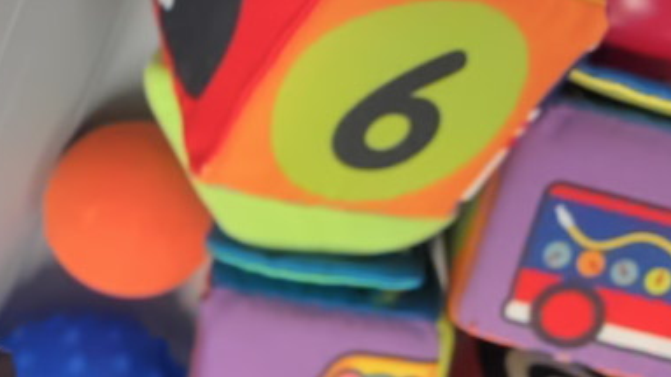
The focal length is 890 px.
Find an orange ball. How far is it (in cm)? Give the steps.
Pixel: (128, 225)
Endpoints: (78, 140), (163, 291)
Size in the image = √((163 − 78)² + (291 − 140)²) = 173 px
True size ≈ 5.8 cm
Distance from the camera = focal length × true size ÷ size in the image = 890 × 5.8 ÷ 173 = 29.8 cm
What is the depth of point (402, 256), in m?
0.281
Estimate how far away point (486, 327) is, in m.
0.271
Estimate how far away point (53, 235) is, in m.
0.293
